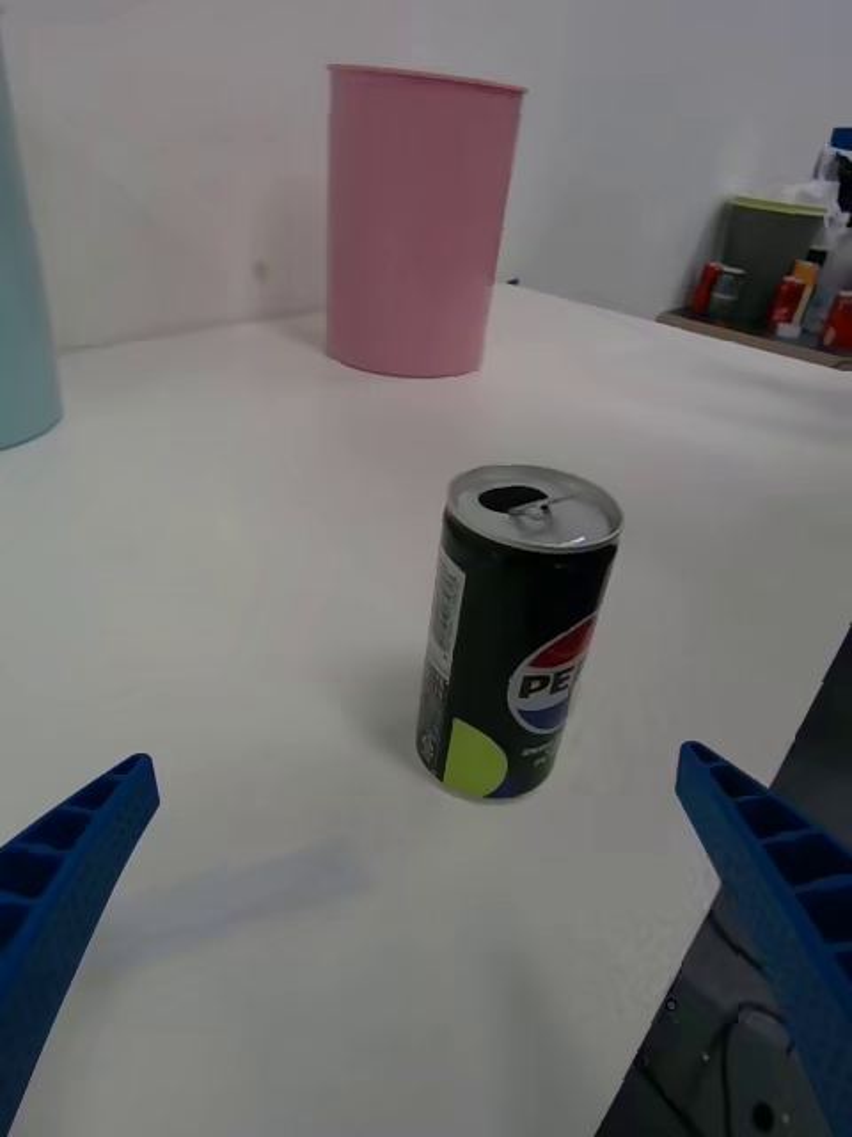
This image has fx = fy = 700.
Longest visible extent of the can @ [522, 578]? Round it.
Approx. 0.11 m.
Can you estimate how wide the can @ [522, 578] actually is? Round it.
Approx. 0.05 m.
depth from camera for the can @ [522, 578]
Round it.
Approx. 0.19 m.
